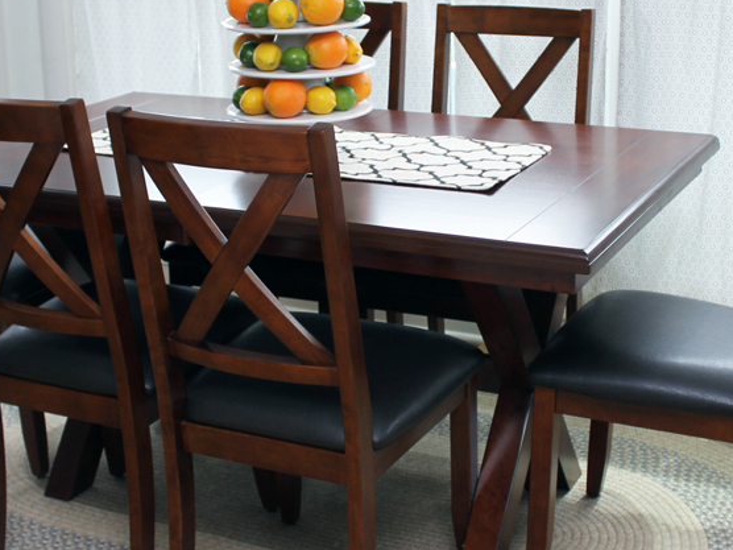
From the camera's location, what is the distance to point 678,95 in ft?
10.3

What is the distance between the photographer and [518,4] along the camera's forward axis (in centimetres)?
326

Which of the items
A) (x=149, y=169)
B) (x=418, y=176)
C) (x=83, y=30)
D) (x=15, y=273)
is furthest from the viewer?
(x=83, y=30)

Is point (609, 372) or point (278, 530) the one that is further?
point (278, 530)

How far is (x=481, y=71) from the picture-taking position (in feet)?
9.78

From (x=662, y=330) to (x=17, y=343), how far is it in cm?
120

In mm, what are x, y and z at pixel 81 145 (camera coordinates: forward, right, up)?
(1966, -453, 206)

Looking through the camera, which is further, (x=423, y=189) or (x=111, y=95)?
(x=111, y=95)

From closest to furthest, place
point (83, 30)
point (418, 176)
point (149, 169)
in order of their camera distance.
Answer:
point (149, 169) → point (418, 176) → point (83, 30)

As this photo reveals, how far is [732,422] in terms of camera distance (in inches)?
81.9

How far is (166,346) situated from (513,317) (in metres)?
0.65

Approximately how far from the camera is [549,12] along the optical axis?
9.66ft

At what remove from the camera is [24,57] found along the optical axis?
4.02 metres

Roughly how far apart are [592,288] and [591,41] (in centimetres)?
83

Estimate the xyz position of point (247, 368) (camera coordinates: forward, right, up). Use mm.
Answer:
(2000, -192, -150)

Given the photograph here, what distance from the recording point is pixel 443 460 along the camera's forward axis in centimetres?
287

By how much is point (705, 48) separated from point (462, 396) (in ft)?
4.38

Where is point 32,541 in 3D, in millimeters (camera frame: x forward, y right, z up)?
(2573, -688, -547)

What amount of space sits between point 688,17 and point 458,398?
138cm

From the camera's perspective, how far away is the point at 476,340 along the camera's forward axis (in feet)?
11.9

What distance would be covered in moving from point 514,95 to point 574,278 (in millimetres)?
1163

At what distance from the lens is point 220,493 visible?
275 cm

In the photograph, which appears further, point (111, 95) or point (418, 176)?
point (111, 95)
